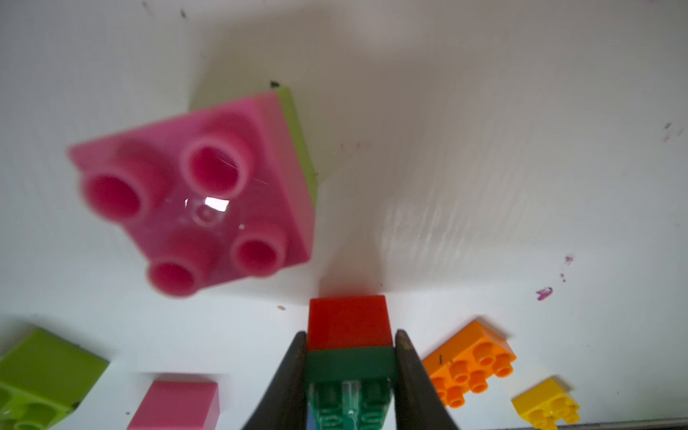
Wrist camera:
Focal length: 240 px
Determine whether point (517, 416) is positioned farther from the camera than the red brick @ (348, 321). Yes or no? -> Yes
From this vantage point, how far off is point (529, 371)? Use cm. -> Close to 16.4 cm.
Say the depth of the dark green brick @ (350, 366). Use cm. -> I'd estimate 8.0 cm.
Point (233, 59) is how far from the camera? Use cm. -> Roughly 7.0 cm from the viewpoint.
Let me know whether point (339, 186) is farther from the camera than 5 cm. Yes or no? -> Yes
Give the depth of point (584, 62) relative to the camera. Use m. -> Maybe 0.079 m.
